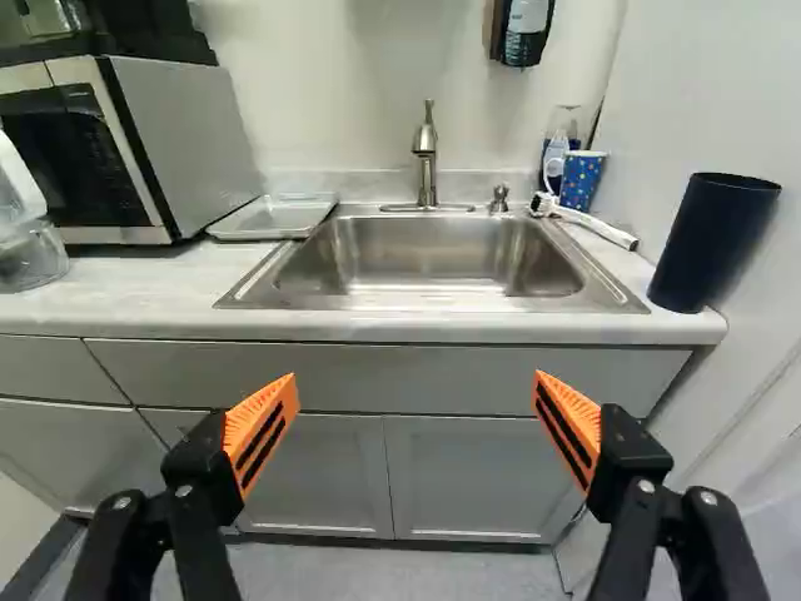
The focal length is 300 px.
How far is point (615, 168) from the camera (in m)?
0.657
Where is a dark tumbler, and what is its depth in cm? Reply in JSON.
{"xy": [712, 244], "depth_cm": 34.9}
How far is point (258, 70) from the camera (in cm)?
74.0
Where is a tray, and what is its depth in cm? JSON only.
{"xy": [273, 219], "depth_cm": 75.1}
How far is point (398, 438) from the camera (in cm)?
56.8
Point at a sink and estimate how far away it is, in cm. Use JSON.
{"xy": [426, 262], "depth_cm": 84.0}
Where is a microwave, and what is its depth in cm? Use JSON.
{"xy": [189, 143], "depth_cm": 59.1}
